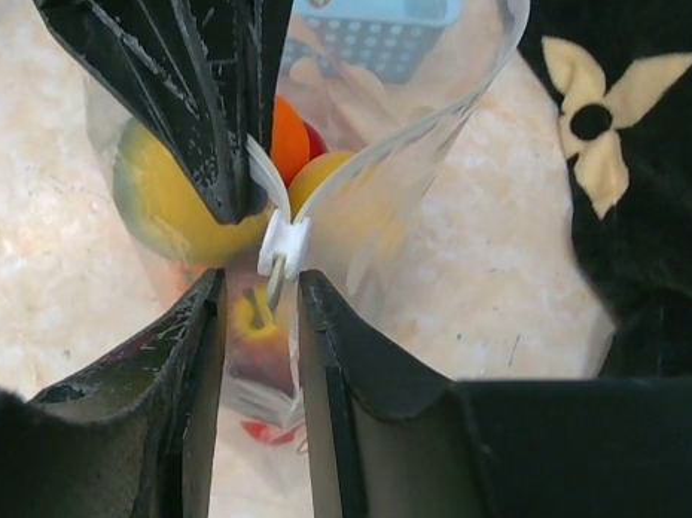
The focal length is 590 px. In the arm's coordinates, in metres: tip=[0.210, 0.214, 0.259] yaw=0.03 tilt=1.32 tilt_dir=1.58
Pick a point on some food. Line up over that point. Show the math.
Food: at (164, 212)
Going straight down, the gripper lands at: (263, 273)
Error right in the image ~ -0.033 m
Error up in the image ~ 0.043 m
Image right, in the arm's axes = (cos(yaw), sin(yaw)) = (cos(0.03), sin(0.03)) = (1.000, 0.030)
Image up, in the arm's axes = (-sin(yaw), cos(yaw)) = (-0.030, 1.000)
Move = error right * image right + error up * image up = -0.033 * (1.000, 0.030) + 0.043 * (-0.030, 1.000) = (-0.034, 0.042) m
New position = tip + move = (0.210, 0.214) + (-0.034, 0.042) = (0.176, 0.256) m
Distance to move = sqrt((-0.034)**2 + 0.042**2) = 0.054 m
Lined up to begin with (within 0.02 m)? 0.054 >= 0.02, so no
